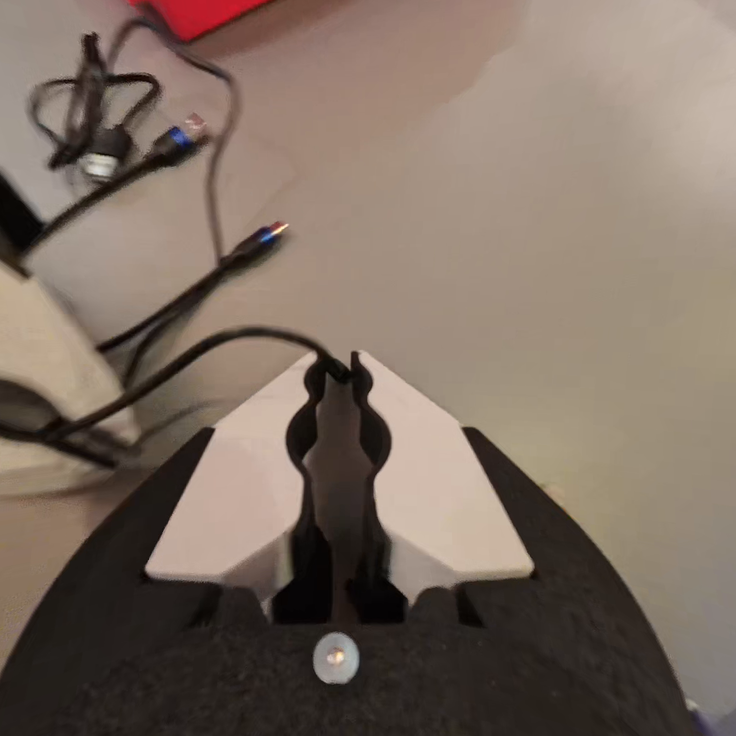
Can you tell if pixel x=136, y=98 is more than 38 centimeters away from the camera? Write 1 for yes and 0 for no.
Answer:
0
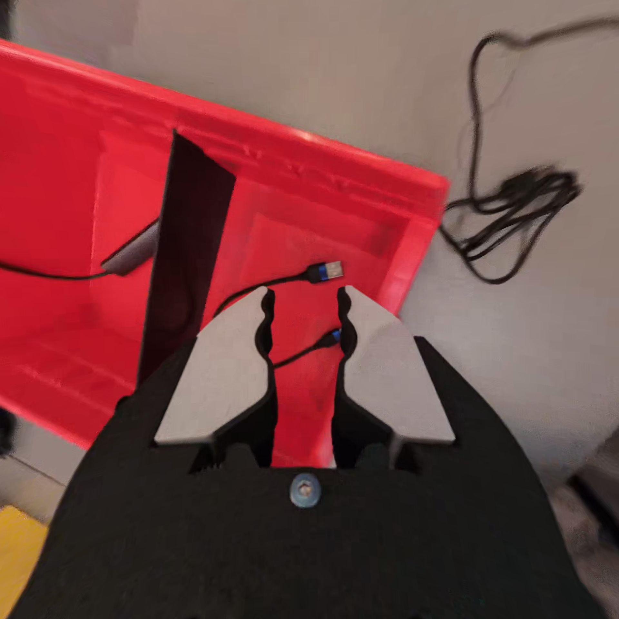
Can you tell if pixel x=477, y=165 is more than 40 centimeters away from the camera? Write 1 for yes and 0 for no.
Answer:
0
